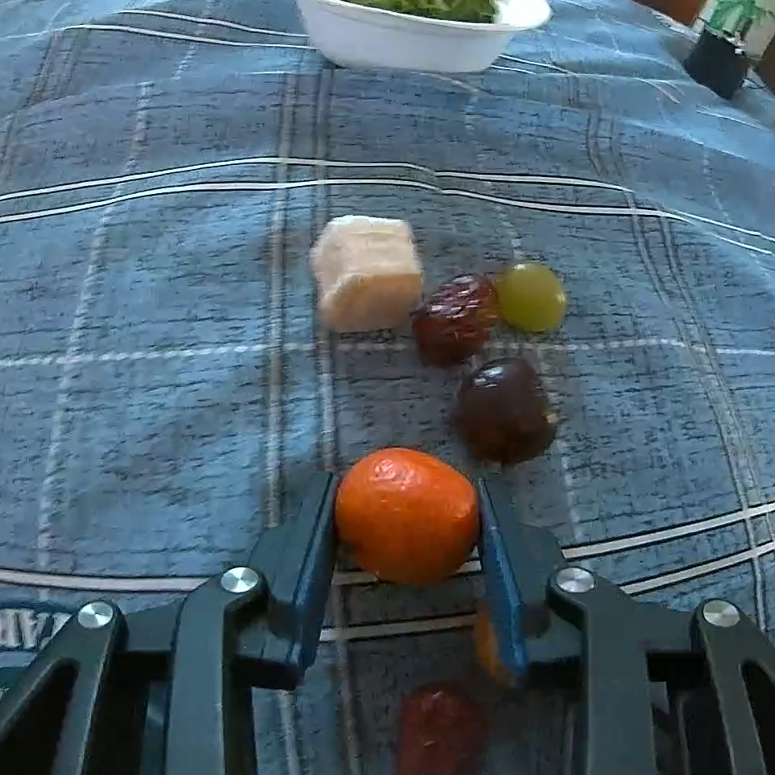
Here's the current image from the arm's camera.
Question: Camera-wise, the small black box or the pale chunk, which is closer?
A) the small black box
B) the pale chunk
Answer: B

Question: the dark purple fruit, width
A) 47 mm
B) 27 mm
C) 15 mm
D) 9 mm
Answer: B

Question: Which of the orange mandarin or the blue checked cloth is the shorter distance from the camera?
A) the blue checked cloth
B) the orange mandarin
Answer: B

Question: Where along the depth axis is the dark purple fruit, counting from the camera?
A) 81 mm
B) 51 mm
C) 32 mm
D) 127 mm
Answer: D

